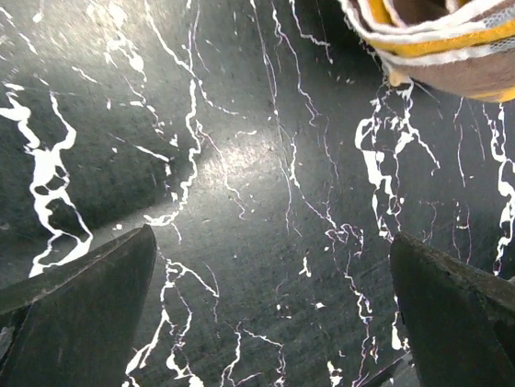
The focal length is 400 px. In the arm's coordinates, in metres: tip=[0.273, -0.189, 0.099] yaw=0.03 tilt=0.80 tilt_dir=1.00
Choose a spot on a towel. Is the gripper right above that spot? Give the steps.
Towel: at (475, 28)
Spot straight below the gripper: (197, 191)
Offset right in the picture ≈ 0.086 m
Offset up in the picture ≈ 0.078 m
Picture right, in the arm's axes = (cos(yaw), sin(yaw)) = (cos(0.03), sin(0.03)) = (1.000, 0.030)
Picture up, in the arm's axes = (-sin(yaw), cos(yaw)) = (-0.030, 1.000)
Move = offset right · picture right + offset up · picture up = 0.086 · (1.000, 0.030) + 0.078 · (-0.030, 1.000) = (0.084, 0.081) m
New position = tip + move = (0.273, -0.189) + (0.084, 0.081) = (0.357, -0.108) m
Distance to move = √(0.084² + 0.081²) = 0.117 m
Lined up (within 0.02 m)? 0.117 ≥ 0.02, so no
